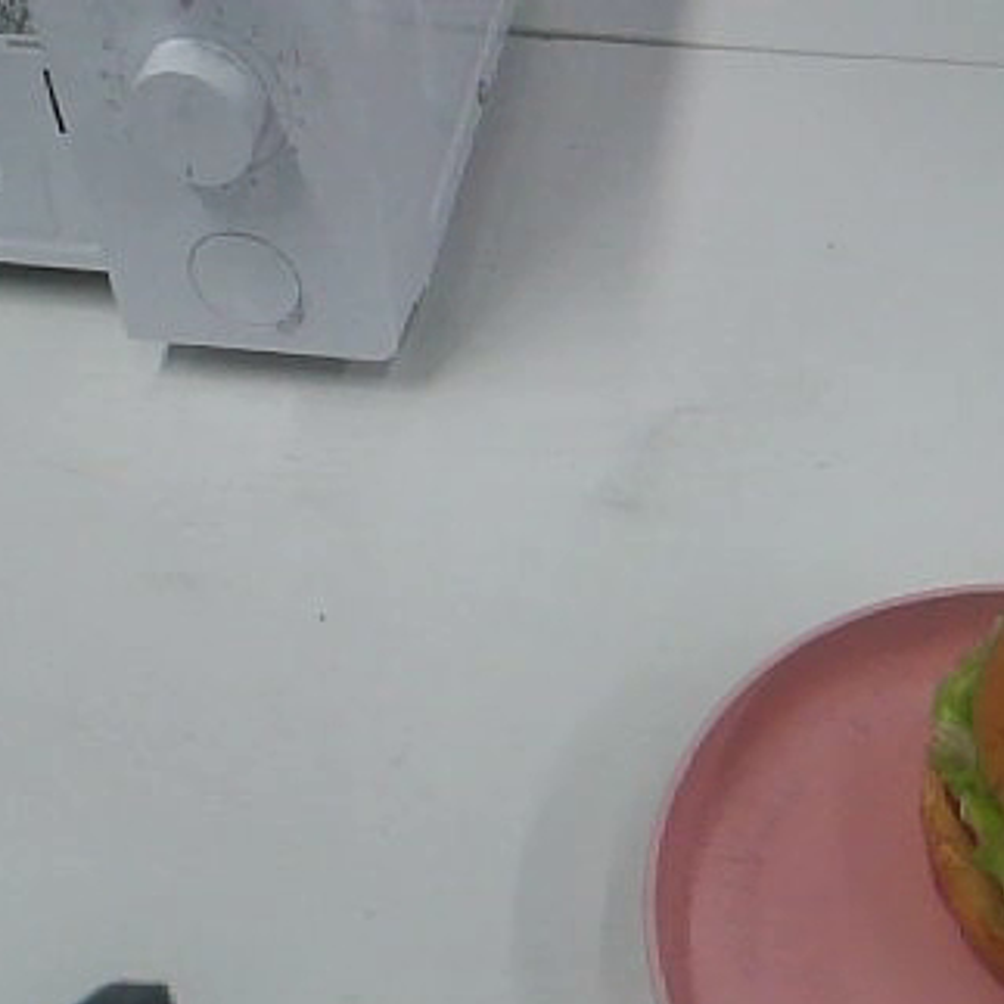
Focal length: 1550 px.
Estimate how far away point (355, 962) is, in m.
0.388
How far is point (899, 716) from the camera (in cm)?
42.6
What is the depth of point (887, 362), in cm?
54.1
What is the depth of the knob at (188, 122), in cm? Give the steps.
True span: about 3.6 cm
Edge pixels: (160, 156), (241, 62)
Span in the image = sqrt((241 - 160)^2 + (156 - 62)^2) = 124 px
Depth = focal length * true span / span in the image = 1550 * 3.6 / 124 = 45.0 cm
